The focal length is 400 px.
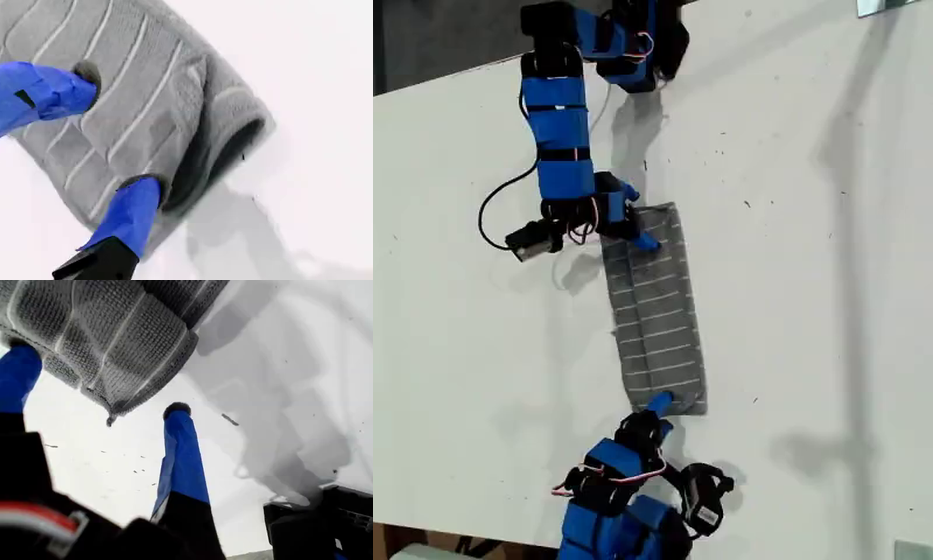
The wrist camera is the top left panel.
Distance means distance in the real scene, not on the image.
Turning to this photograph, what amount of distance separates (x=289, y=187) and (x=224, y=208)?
0.034 meters

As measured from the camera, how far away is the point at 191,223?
20.3cm

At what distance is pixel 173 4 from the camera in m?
0.205

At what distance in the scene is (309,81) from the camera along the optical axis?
16.9 cm

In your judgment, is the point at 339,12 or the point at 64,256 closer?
the point at 339,12

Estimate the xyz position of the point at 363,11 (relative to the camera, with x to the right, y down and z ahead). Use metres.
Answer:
(0.070, -0.051, 0.157)

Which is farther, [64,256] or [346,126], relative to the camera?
[64,256]

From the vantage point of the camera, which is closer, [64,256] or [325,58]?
[325,58]

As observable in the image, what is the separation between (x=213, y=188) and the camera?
0.195 meters

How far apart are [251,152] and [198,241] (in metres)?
0.055

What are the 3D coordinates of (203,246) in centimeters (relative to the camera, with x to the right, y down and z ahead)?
(0.8, 5.4, 20.0)

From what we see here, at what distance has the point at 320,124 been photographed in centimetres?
16.7

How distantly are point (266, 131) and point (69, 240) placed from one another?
15.0 cm

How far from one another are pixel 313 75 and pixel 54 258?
7.83 inches

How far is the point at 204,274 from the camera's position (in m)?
0.200

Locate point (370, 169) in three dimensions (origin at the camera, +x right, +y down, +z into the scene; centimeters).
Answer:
(7.3, 1.2, 15.8)

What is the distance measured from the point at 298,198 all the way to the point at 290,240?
0.019 meters

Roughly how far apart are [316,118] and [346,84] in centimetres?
1.8

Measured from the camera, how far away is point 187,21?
0.197 meters

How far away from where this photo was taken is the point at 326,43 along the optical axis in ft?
0.542

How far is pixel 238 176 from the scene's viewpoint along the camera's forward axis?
18.8 cm
